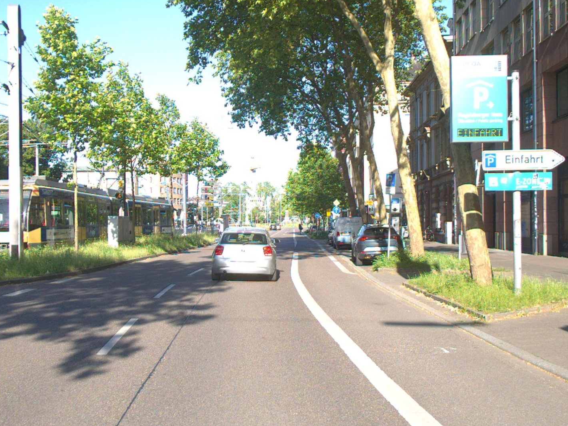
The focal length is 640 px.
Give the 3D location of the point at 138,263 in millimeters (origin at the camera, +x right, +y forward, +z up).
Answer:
(-5503, 24148, -1815)

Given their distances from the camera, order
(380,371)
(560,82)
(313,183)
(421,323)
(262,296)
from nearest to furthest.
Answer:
(380,371)
(421,323)
(262,296)
(560,82)
(313,183)

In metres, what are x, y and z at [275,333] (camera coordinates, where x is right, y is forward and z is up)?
(-0.12, 9.06, -1.62)

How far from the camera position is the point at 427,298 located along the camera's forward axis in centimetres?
1353

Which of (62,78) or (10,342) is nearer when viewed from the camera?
(10,342)

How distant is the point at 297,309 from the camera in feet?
38.1

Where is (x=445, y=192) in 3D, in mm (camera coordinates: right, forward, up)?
(11648, 47189, 1413)

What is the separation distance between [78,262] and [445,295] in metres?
11.3

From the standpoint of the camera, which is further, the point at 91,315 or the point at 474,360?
the point at 91,315

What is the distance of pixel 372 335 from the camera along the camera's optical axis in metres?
9.21

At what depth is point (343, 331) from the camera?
9333 millimetres

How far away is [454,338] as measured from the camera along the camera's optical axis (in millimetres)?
8925

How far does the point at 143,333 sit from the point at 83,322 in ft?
4.79

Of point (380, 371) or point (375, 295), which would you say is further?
point (375, 295)

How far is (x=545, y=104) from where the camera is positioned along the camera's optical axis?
2772 cm

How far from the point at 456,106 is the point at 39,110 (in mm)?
15745

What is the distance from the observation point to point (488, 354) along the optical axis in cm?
786

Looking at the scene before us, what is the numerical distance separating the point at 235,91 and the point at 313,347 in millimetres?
30166

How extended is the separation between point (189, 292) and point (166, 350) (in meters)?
6.47

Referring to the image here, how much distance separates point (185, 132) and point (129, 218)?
8617 mm

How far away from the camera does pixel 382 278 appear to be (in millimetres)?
18380

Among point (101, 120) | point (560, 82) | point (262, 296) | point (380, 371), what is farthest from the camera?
point (560, 82)

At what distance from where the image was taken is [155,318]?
33.4 feet
